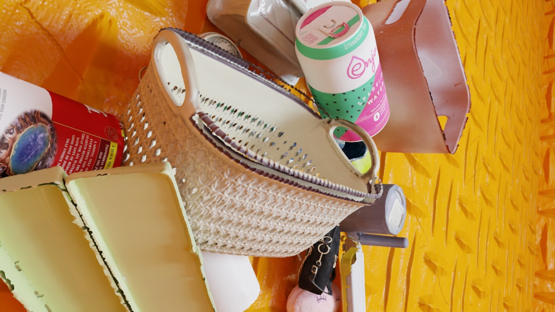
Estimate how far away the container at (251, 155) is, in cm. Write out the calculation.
Edge pixels: (143, 68), (375, 200)
Actual size ≈ 25.4 cm
Size in pixels = √((375 − 143)² + (200 − 68)²) = 267 px
Focal length ≈ 450 px
Depth = focal length × actual size / size in pixels = 450 × 25.4 / 267 = 42.8 cm
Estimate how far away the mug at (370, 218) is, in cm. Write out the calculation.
Edge pixels: (339, 224), (403, 224)
Actual size ≈ 10.5 cm
Size in pixels = 403 − 339 = 64 px
Depth = focal length × actual size / size in pixels = 450 × 10.5 / 64 = 73.8 cm
